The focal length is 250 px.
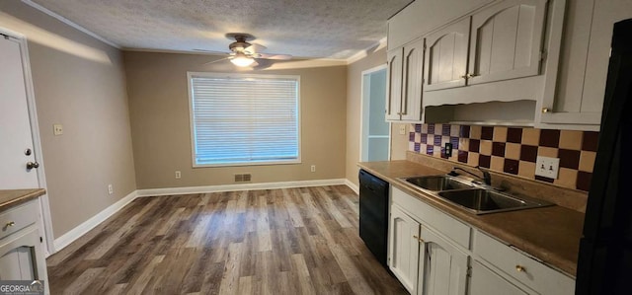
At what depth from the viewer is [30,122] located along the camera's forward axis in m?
2.30

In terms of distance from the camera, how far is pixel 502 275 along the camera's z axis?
3.71 ft

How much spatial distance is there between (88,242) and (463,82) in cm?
387

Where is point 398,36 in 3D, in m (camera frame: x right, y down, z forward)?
(0.77, -1.04, 2.38)

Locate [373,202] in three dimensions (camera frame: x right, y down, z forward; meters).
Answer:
(0.52, 0.50, 2.30)

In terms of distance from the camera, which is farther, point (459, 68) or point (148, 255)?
point (148, 255)

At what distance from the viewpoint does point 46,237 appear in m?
2.48

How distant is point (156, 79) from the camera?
13.2 ft

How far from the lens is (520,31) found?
1.29 meters

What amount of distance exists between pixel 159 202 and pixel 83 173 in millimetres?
1183

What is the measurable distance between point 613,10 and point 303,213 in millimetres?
3269

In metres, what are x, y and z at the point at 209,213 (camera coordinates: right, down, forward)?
(-1.49, 0.93, 3.58)

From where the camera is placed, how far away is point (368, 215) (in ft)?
7.97

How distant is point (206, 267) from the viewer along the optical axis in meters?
2.32

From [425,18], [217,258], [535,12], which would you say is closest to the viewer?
[535,12]

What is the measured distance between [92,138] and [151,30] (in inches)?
60.5

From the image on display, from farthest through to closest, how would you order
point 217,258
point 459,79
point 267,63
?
point 267,63 → point 217,258 → point 459,79

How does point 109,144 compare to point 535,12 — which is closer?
point 535,12

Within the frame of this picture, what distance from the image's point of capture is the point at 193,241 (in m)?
2.81

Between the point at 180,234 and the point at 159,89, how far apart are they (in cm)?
241

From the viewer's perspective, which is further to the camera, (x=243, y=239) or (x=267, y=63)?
(x=267, y=63)

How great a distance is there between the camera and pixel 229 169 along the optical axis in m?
4.56

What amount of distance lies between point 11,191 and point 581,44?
116 inches
